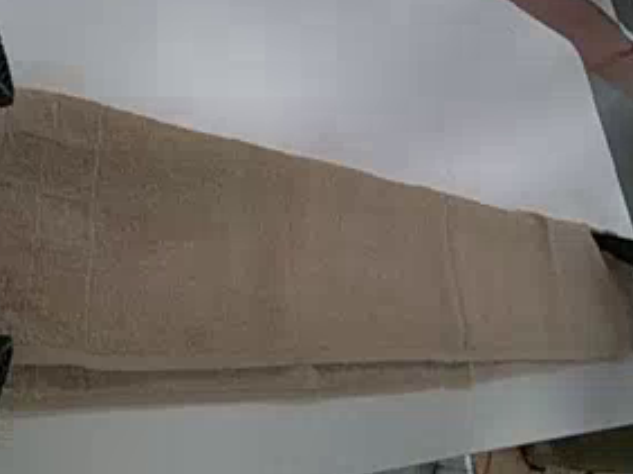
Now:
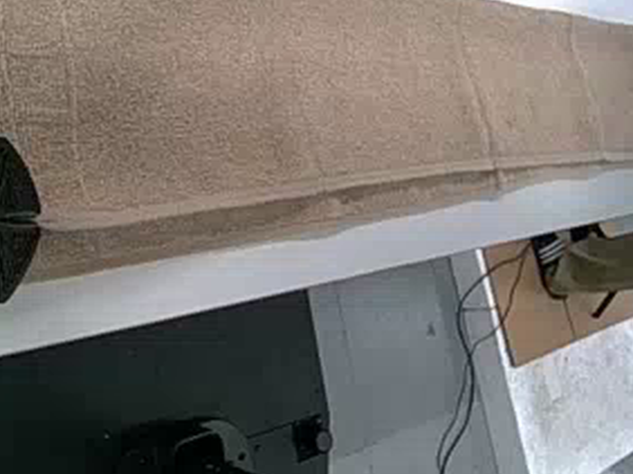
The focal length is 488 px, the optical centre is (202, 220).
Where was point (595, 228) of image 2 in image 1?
hidden
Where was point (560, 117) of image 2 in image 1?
[533, 314]
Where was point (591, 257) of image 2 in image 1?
hidden
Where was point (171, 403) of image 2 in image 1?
out of view
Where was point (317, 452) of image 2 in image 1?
out of view
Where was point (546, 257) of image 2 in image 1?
hidden
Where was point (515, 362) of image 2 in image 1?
out of view
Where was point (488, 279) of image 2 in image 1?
hidden
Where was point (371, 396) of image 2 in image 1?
out of view
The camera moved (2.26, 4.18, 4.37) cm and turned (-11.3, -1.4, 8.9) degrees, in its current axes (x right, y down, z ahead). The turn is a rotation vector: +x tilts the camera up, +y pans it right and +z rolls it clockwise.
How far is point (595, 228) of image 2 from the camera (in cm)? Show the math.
Same point in image 1: hidden, so can't triangulate
Depth by eye: about 171.7 cm
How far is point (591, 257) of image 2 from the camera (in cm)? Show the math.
Same point in image 1: hidden, so can't triangulate
Depth by eye: about 156.4 cm
